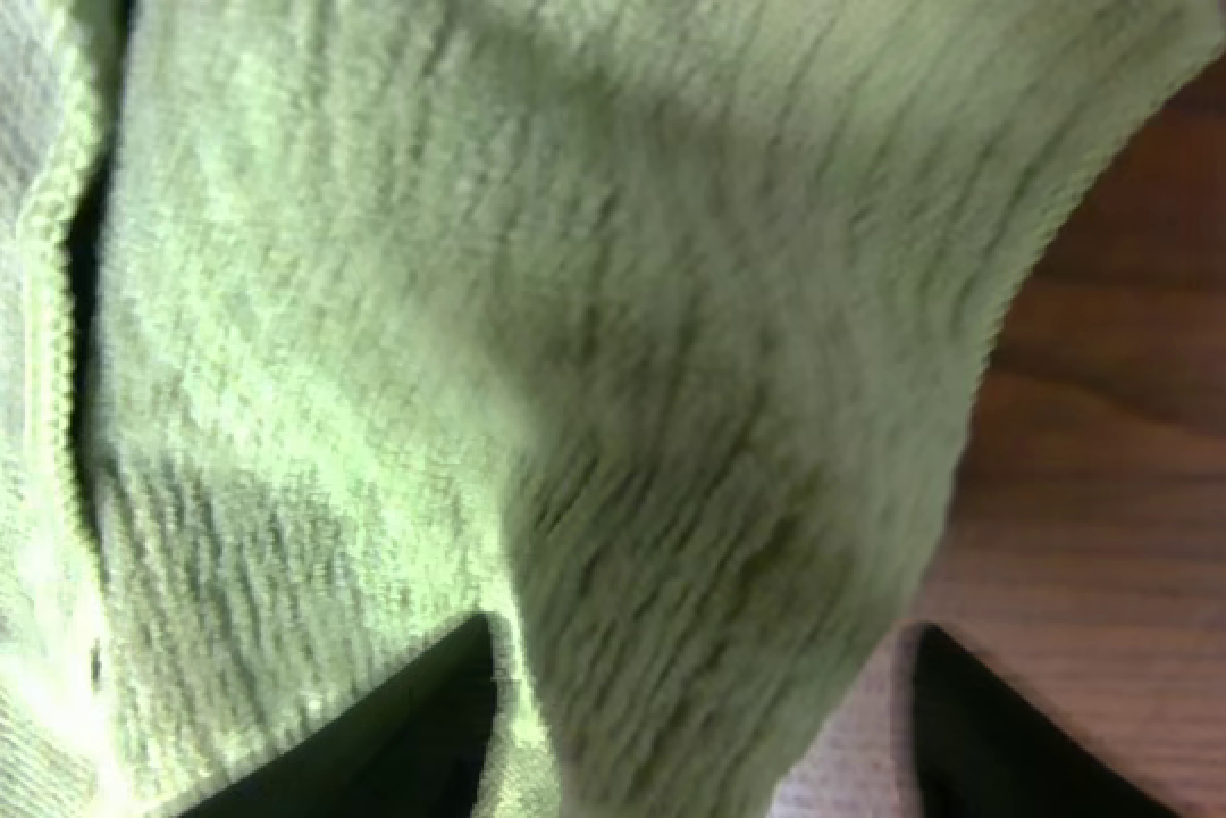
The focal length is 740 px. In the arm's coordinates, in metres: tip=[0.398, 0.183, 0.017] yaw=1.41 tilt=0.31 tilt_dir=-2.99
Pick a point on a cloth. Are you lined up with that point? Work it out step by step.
Cloth: pixel (568, 260)
Spot straight below the gripper: (718, 594)
Offset right in the picture ≈ -0.025 m
Offset up in the picture ≈ 0.054 m
Picture right, in the arm's axes = (cos(yaw), sin(yaw)) = (cos(1.41), sin(1.41)) = (0.160, 0.987)
Picture up, in the arm's axes = (-sin(yaw), cos(yaw)) = (-0.987, 0.160)
Move = offset right × picture right + offset up × picture up = -0.025 × (0.160, 0.987) + 0.054 × (-0.987, 0.160) = (-0.057, -0.016) m
Goal = tip + move = (0.398, 0.183) + (-0.057, -0.016) = (0.341, 0.167) m
Distance to move = √((-0.057)² + (-0.016)²) = 0.059 m
Lined up (within 0.02 m)? 0.059 ≥ 0.02, so no
